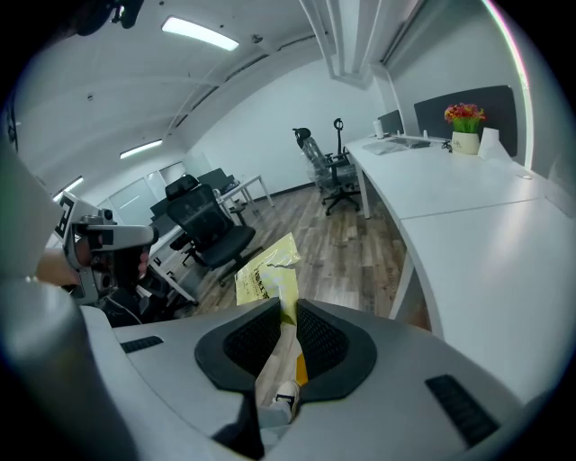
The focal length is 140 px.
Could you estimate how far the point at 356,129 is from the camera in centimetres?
204.8

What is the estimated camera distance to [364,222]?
1.344m

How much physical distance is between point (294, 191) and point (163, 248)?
2.918m

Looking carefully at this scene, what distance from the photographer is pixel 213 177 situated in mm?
2107

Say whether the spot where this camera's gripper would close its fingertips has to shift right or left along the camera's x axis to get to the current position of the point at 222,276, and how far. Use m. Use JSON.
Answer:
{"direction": "left", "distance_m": 0.699}

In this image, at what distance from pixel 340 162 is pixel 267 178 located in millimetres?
2377

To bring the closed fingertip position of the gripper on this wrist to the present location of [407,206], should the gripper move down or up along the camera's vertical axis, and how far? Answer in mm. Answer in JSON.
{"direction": "up", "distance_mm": 96}

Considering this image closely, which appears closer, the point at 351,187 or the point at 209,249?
the point at 209,249

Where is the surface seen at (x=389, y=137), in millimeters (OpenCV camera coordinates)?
(1074, -1017, 1074)

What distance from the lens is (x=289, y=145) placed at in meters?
2.660

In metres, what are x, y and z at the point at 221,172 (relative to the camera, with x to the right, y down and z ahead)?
(-1.256, -1.146, 2.313)

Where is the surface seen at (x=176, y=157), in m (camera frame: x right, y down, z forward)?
(-3.536, -2.410, 3.287)

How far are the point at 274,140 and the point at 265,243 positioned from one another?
2372 millimetres

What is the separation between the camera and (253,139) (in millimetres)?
2783

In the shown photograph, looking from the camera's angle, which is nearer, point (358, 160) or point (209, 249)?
point (358, 160)

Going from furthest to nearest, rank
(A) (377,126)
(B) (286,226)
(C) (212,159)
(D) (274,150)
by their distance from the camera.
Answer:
(C) (212,159)
(D) (274,150)
(B) (286,226)
(A) (377,126)

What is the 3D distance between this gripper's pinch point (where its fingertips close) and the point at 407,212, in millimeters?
220

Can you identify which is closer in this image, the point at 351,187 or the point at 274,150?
the point at 351,187

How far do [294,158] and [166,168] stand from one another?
12.675ft

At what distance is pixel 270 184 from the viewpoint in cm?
337.8

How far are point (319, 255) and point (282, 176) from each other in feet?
8.292

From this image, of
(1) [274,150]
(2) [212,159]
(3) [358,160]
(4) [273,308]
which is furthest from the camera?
(2) [212,159]

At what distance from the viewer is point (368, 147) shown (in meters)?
0.708

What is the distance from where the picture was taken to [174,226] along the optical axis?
1.566m

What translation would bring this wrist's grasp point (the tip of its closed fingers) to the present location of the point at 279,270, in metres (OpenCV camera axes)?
(-0.001, -0.017, 0.022)

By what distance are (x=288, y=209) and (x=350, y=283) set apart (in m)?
1.835

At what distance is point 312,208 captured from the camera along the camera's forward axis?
2113 mm
